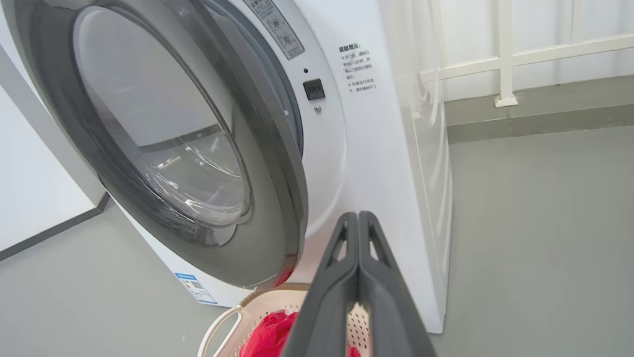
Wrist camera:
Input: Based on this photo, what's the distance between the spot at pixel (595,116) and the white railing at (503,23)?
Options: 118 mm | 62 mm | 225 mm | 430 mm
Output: 430 mm
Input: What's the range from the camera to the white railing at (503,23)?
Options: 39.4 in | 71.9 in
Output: 39.4 in
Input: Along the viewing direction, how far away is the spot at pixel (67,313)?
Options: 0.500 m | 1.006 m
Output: 1.006 m
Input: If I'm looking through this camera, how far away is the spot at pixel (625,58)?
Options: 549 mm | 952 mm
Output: 952 mm
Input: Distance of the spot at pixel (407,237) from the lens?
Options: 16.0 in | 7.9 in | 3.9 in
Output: 16.0 in
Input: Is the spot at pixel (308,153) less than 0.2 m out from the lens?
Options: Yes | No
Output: No
